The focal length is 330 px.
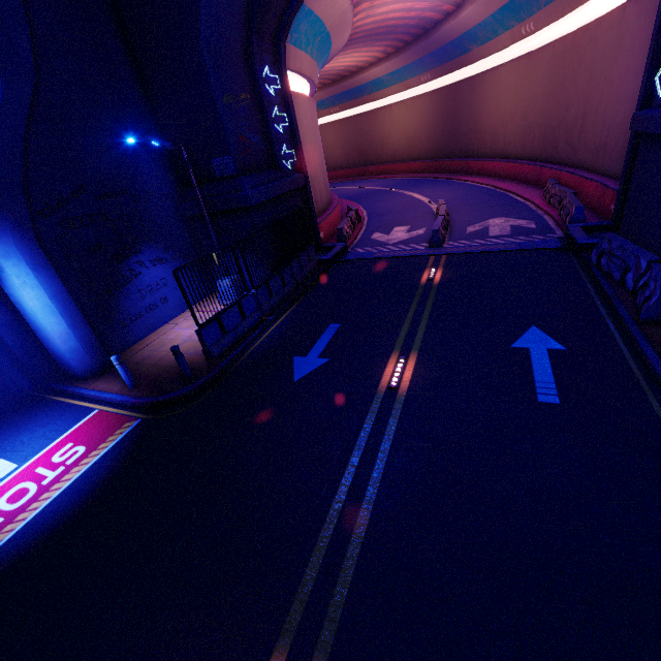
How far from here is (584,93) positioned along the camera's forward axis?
55.2ft

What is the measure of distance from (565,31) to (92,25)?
76.2ft

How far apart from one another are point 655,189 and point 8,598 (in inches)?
665

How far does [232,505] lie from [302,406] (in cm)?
252

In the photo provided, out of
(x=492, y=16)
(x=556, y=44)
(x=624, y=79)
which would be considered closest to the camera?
(x=624, y=79)

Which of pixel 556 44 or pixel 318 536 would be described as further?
pixel 556 44

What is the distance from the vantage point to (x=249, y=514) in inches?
219

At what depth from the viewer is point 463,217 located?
19094 mm

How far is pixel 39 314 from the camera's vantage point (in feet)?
30.6

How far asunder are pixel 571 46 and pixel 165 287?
2383cm

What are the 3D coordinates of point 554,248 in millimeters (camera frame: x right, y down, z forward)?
(8542, -3137, 12625)

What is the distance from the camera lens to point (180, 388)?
29.2ft

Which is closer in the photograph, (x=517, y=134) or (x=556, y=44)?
(x=556, y=44)

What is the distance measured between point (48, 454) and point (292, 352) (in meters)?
6.37

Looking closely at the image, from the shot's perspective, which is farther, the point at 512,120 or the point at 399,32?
the point at 399,32

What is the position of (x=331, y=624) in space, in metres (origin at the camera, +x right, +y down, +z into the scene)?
(0.01, 3.64, 4.09)

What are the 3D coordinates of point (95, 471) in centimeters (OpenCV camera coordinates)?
(-506, 303, 711)

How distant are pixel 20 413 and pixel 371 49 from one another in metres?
38.6

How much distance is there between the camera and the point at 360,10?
20.6 m

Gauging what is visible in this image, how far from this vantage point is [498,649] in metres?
3.63

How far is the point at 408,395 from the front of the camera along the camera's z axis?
7.32 m

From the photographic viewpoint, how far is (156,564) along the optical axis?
514cm

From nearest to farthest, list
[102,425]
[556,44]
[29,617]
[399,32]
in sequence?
[29,617] → [102,425] → [556,44] → [399,32]
